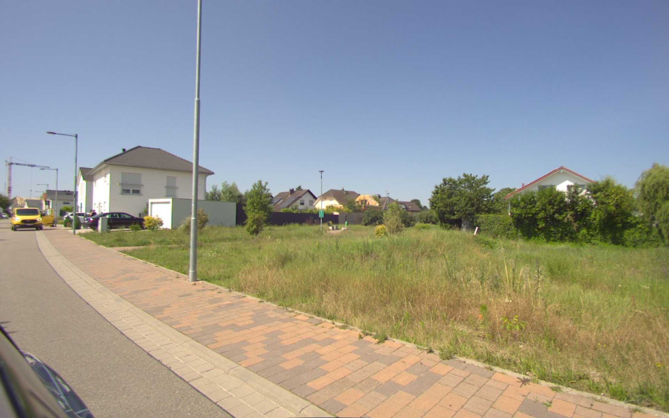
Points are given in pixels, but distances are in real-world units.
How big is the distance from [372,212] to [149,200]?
111ft

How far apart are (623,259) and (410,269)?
1901 cm

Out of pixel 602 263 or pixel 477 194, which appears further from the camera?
pixel 477 194

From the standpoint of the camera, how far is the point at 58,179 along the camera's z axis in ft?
130

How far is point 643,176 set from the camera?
1196 inches

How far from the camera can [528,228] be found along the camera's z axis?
34.1 m

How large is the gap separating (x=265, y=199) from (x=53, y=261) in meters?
19.8

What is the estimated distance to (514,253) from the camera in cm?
2408

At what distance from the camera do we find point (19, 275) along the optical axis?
8176 millimetres

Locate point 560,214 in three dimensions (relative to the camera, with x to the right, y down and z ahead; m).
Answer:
(21.76, 0.56, 32.74)

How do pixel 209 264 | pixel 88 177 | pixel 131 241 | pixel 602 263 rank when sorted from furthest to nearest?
pixel 88 177 → pixel 602 263 → pixel 131 241 → pixel 209 264

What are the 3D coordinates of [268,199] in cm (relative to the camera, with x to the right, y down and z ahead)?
(-554, -70, 3142)

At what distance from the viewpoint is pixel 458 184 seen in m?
39.4

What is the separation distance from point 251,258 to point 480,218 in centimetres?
3240

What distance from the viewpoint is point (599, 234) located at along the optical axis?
31.3 meters

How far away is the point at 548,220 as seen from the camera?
33285 millimetres

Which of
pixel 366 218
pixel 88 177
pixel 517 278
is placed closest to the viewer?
pixel 517 278

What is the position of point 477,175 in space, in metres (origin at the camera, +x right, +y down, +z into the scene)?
(16.60, -3.48, 38.82)

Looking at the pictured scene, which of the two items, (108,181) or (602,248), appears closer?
(602,248)

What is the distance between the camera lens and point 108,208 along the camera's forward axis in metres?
31.8

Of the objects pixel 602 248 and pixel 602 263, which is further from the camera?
pixel 602 248

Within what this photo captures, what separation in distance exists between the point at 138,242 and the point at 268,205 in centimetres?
1617

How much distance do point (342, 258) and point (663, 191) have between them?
31.9m
